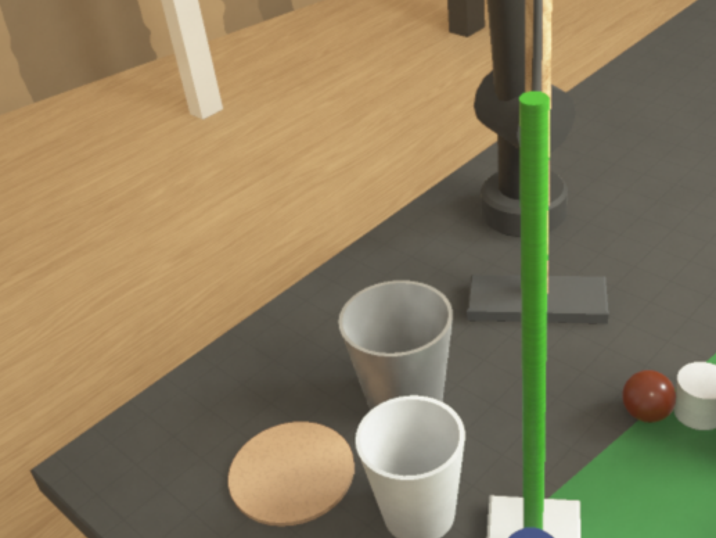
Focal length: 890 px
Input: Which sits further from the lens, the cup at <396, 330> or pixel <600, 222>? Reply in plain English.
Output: Looking at pixel <600, 222> and the cup at <396, 330>, the one further back is pixel <600, 222>.
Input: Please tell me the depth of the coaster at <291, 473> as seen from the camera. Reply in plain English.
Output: The coaster at <291, 473> has a depth from the camera of 685 millimetres.
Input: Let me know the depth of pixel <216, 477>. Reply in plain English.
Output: The range from the camera to pixel <216, 477> is 696 millimetres.
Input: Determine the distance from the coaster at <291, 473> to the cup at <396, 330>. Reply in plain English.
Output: distance from the coaster at <291, 473> to the cup at <396, 330> is roughly 143 millimetres
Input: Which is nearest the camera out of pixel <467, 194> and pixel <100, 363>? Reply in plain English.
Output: Between pixel <467, 194> and pixel <100, 363>, the one closer to the camera is pixel <467, 194>.
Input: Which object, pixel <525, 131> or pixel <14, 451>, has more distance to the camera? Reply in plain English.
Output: Looking at pixel <525, 131> and pixel <14, 451>, the one further back is pixel <14, 451>.
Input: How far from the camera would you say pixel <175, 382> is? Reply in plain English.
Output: Pixel <175, 382> appears at a camera distance of 787 millimetres.
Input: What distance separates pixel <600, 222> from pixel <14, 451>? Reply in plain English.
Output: The vector from pixel <600, 222> to pixel <14, 451> has a length of 1264 millimetres.
